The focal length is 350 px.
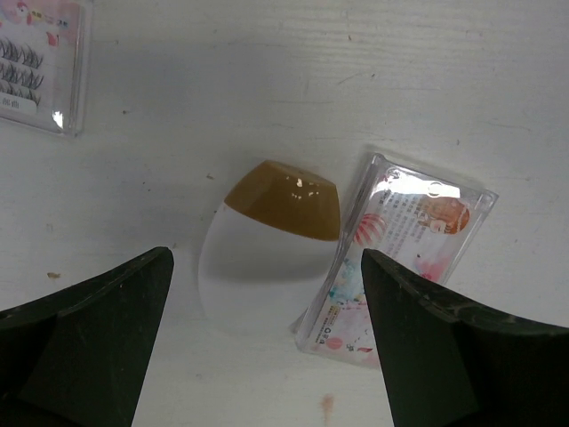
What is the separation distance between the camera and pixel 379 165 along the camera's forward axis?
0.157 metres

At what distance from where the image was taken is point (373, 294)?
13.2 cm

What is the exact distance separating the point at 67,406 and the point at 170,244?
108 millimetres

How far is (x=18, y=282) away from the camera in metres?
0.192

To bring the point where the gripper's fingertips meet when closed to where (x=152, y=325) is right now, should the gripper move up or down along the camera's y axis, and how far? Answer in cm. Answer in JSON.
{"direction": "down", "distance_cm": 2.4}

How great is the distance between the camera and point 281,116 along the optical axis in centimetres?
15.8

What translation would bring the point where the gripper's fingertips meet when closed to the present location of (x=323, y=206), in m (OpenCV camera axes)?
(0.025, -0.021, 0.005)

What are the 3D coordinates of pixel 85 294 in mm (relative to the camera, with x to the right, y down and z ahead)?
(-51, 21, 93)

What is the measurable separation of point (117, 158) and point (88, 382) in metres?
0.108

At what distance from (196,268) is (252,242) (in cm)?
4.8

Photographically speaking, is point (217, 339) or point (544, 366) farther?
point (217, 339)

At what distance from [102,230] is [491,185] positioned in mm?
199

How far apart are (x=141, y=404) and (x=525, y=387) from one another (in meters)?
0.239

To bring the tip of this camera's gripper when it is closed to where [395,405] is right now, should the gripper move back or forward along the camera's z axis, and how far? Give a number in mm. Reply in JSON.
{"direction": "back", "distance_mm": 41}

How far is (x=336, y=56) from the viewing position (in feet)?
0.488

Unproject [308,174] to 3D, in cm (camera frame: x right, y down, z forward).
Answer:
(1.4, -1.9, 15.5)

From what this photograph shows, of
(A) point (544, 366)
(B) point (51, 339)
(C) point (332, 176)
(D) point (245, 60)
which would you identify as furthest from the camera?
(C) point (332, 176)

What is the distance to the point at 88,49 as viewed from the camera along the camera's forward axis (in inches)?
5.77

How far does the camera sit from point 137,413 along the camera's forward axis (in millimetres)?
233

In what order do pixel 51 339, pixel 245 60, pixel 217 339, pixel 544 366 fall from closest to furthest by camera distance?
pixel 544 366 < pixel 51 339 < pixel 245 60 < pixel 217 339

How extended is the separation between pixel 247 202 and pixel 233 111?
42 millimetres

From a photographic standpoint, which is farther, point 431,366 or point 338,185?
point 338,185

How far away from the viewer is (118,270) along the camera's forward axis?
114 mm

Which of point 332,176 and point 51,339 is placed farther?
point 332,176

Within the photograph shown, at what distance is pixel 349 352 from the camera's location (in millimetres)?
197

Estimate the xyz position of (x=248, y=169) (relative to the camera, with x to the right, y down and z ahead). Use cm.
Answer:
(-1.4, -2.3, 16.8)

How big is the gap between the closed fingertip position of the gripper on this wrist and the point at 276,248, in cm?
1.0
